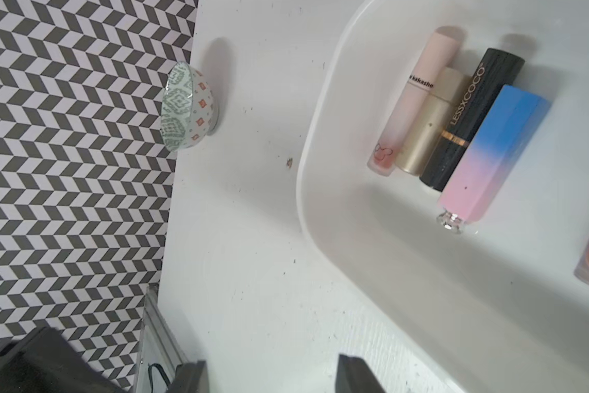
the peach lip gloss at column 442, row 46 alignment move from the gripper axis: right by 11.3 cm / up by 5.9 cm
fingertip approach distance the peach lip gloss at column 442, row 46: 16.3 cm
